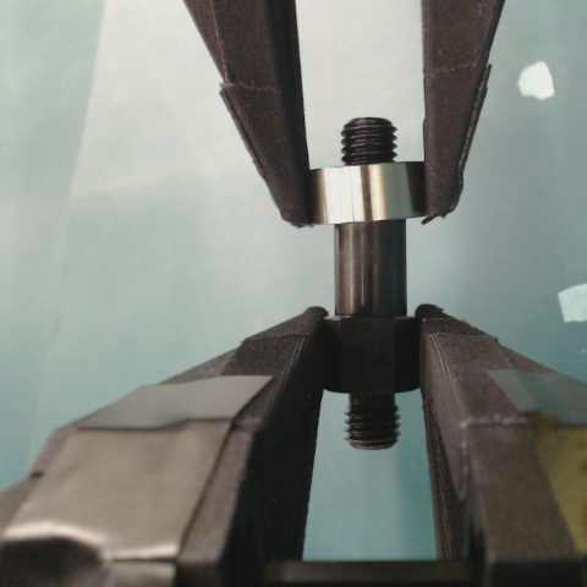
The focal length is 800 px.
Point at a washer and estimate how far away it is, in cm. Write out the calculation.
Location: (365, 195)
Edges: (315, 197), (415, 190)
Apparent size = sqrt((415 - 315)^2 + (197 - 190)^2) = 100 px
Physical size: about 2.0 cm
Distance from the camera = focal length * physical size / apparent size = 800 * 2.0 / 100 = 16.0 cm
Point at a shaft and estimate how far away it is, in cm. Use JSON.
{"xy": [369, 279], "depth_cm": 16.1}
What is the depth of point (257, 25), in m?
0.124
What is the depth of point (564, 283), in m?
0.245
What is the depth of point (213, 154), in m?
0.298
